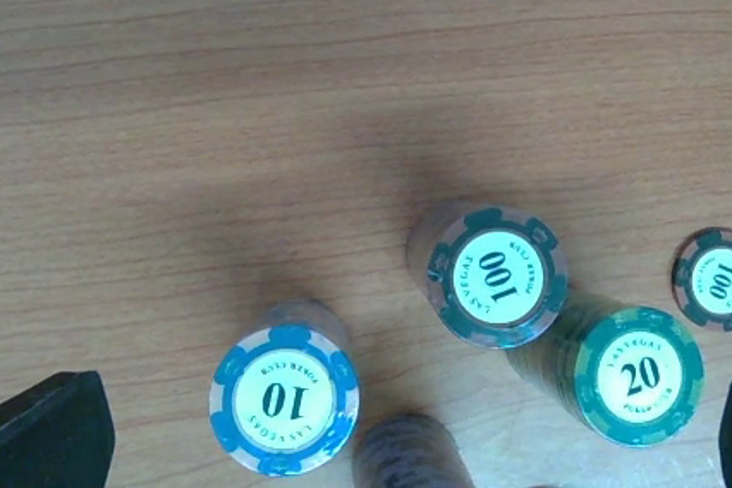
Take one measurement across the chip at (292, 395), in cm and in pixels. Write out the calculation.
Physical span: about 3.9 cm
Edge pixels: (239, 344), (343, 444)
Span in the image = sqrt((343 - 239)^2 + (444 - 344)^2) = 144 px
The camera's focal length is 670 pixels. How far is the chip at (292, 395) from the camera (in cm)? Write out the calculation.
Distance = focal length * physical span / span in the image = 670 * 3.9 / 144 = 18.1 cm
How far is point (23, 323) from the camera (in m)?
0.236
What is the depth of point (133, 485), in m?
0.237
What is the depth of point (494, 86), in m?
0.261
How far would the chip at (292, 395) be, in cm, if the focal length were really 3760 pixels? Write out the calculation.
Distance = focal length * physical span / span in the image = 3760 * 3.9 / 144 = 101.8 cm
